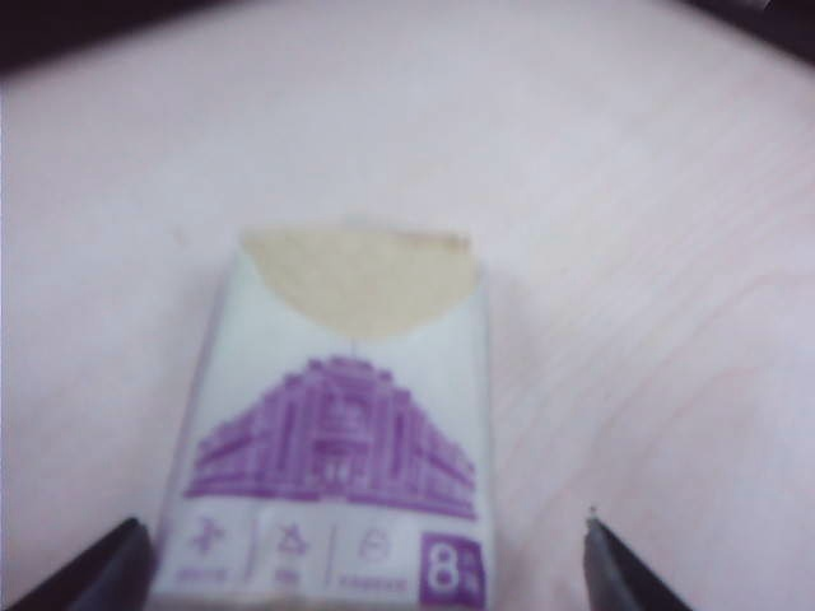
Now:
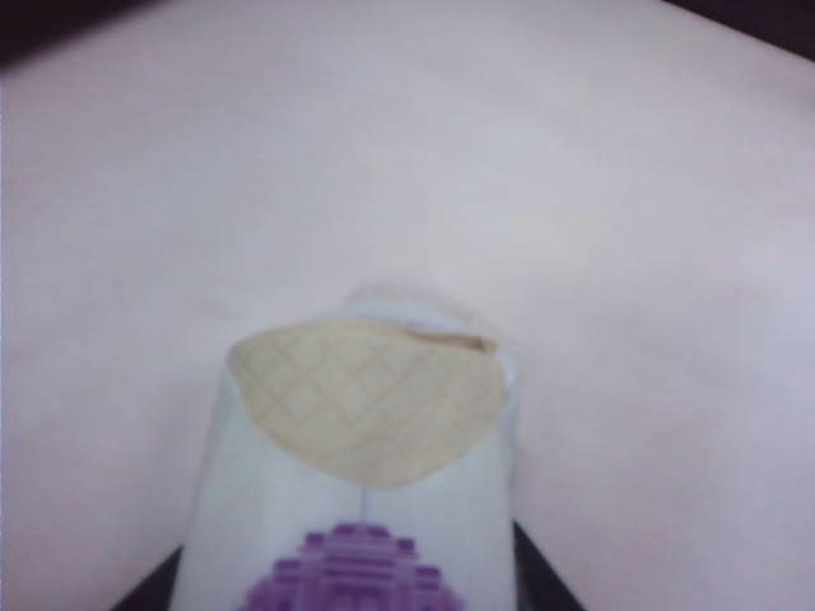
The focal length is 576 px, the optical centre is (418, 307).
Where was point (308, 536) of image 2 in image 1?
moved
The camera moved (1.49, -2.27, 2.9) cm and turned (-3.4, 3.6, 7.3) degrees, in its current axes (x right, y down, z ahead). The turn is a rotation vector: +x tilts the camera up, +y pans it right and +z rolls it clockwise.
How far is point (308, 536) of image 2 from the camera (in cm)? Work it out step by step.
In image 1: it moved, so can't triangulate
Depth by eye ≈ 7.5 cm
